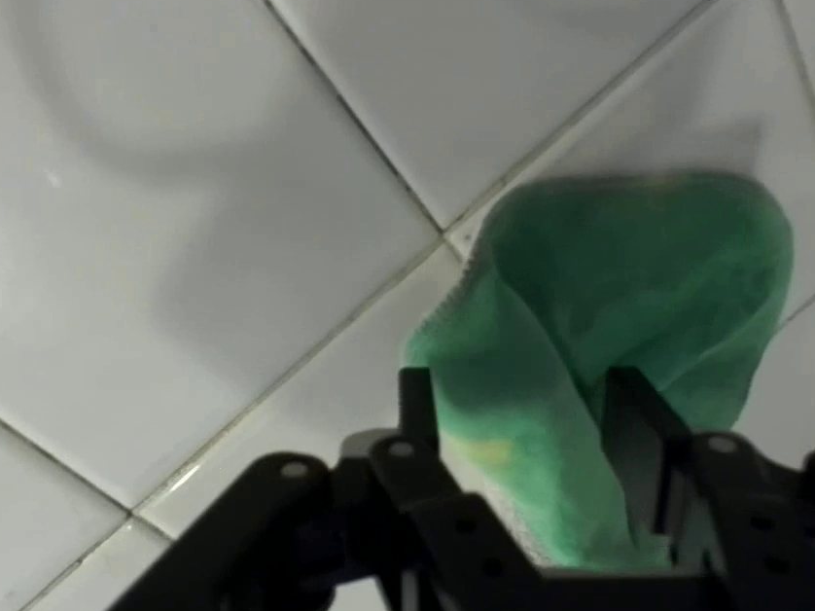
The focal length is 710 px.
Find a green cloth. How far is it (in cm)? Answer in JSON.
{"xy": [626, 274], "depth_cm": 18.1}
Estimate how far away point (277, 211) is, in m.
0.17
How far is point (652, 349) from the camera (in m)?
0.19
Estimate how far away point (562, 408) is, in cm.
17.3
